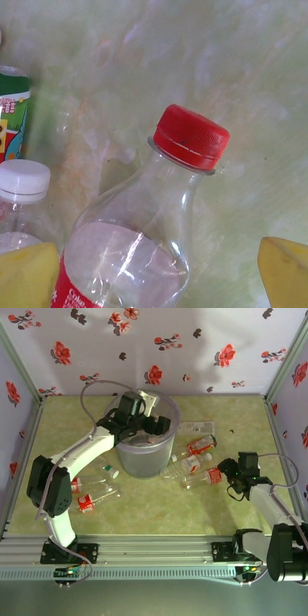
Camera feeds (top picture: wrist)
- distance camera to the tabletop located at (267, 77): 12.1 centimeters
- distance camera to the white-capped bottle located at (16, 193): 15.3 centimeters
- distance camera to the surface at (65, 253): 11.5 centimeters
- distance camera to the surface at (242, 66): 12.6 centimeters
